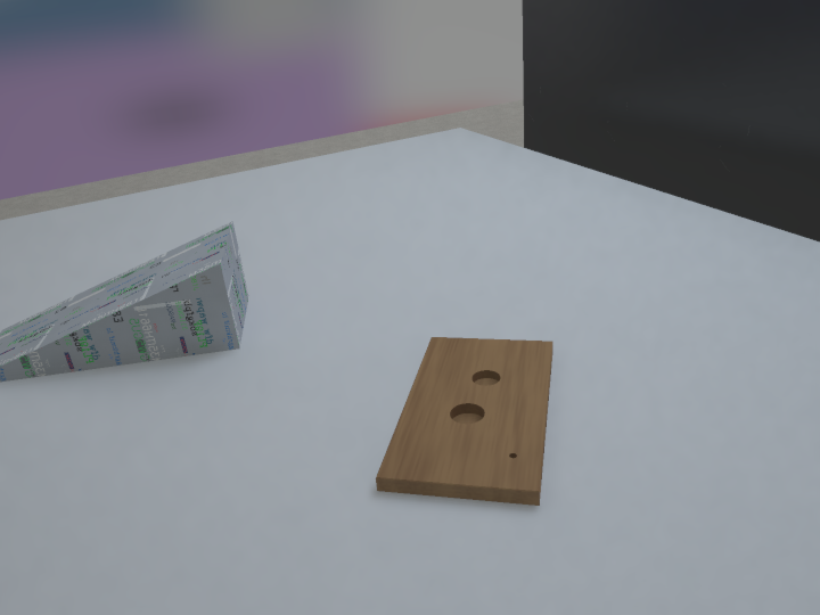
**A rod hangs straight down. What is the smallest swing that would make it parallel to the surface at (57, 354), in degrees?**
approximately 0 degrees

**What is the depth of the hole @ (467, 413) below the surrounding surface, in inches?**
approximately 0.3 inches

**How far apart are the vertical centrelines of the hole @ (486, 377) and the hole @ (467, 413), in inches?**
approximately 1.6 inches

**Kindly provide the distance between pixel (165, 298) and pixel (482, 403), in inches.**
approximately 9.5 inches

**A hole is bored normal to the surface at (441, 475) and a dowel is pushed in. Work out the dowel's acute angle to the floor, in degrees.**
approximately 90 degrees

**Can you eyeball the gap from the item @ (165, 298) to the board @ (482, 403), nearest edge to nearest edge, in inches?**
approximately 5.7 inches

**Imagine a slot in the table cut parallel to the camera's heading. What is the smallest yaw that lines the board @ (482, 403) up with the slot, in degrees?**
approximately 15 degrees

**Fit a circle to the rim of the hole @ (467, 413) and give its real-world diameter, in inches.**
approximately 0.8 inches

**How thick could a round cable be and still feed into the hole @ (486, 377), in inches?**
approximately 0.7 inches

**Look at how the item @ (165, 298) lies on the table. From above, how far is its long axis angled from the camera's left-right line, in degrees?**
approximately 8 degrees

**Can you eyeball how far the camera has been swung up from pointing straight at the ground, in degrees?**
approximately 63 degrees

